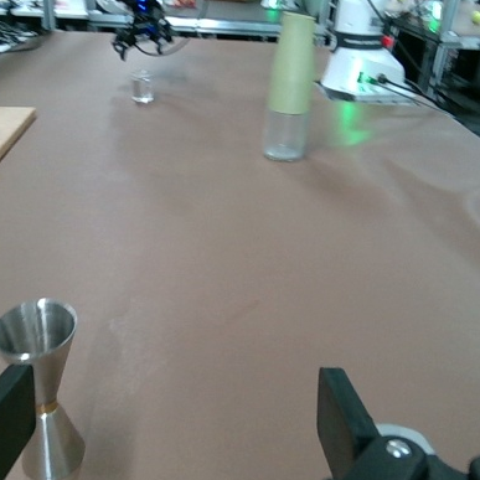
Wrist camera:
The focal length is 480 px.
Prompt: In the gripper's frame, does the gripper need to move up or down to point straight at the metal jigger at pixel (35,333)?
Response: down

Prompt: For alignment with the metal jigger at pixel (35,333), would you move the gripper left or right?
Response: left

